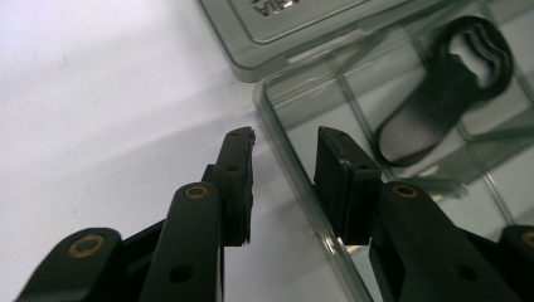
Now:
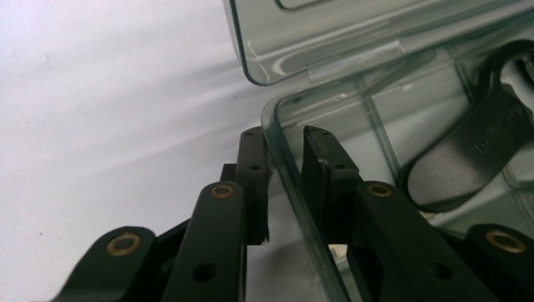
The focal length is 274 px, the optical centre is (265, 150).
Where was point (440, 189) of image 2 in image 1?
[406, 146]
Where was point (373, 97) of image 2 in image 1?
[345, 75]
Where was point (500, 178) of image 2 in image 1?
[455, 133]
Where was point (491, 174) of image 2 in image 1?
[446, 130]
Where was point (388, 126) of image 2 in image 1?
[360, 98]
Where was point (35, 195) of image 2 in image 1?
[63, 180]
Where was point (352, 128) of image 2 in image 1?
[329, 103]
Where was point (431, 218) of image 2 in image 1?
[400, 172]
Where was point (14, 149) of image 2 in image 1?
[40, 142]
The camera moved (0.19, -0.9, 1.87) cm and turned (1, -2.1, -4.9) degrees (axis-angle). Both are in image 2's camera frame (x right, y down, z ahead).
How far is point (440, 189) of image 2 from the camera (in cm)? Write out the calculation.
In image 1: (406, 146)
Lens distortion: small
Without the rotation = (406, 146) rotated by (-1, 2.1, 4.9) degrees = (419, 163)
Parallax in y = 163 − 189 = -26 px
Pixels from centre = 163 − 150 = 13 px
Depth = (focal length × move down − pixels from centre × move ahead) ÷ parallax = (274 × (-0.9) − 13 × 1.87) ÷ (-26) = (-246.6 − 24.31) ÷ (-26) = -270.91 ÷ (-26) = 10.4 cm
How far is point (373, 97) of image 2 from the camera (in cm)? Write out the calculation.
In image 1: (345, 75)
Lens distortion: small
Without the rotation = (345, 75) rotated by (-1, 2.1, 4.9) degrees = (362, 87)
Parallax in x = 362 − 373 = -11 px
Pixels from centre = 362 − 265 = 97 px
Depth = (focal length × move right − pixels from centre × move ahead) ÷ parallax = (274 × 0.19 − 97 × 1.87) ÷ (-11) = (52.06 − 181.39) ÷ (-11) = -129.33 ÷ (-11) = 11.8 cm
